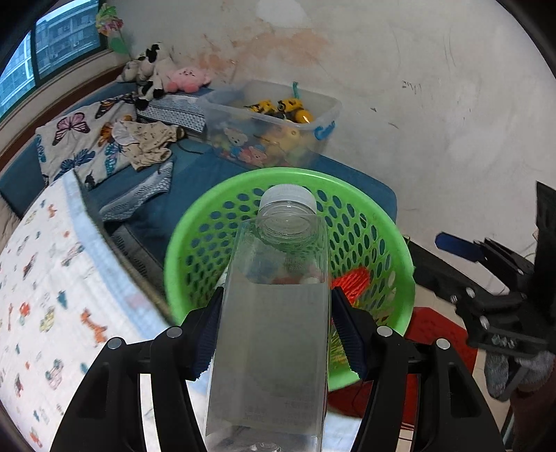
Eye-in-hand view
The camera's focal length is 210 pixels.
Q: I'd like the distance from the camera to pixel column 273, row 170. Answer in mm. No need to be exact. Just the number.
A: 285
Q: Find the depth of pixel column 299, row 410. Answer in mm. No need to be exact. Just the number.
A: 63
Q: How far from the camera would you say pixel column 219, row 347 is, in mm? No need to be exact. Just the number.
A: 84
